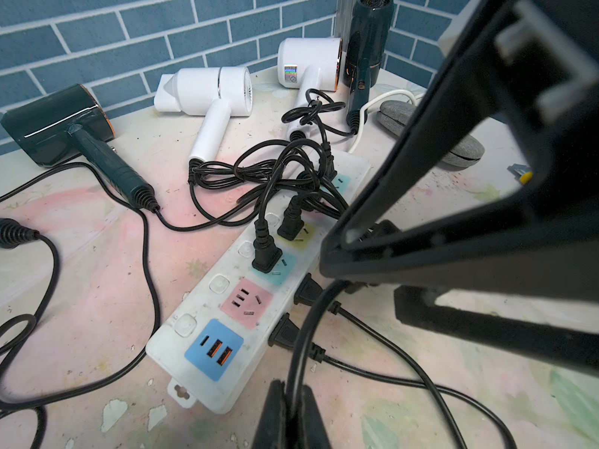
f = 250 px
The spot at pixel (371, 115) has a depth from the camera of 43.6 centimeters.
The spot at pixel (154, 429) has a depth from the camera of 17.3 centimeters.
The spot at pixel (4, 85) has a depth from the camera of 35.6 centimeters.
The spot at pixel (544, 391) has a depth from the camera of 20.4 centimeters.
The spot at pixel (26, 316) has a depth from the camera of 20.8 centimeters.
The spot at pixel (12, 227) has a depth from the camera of 25.9 centimeters.
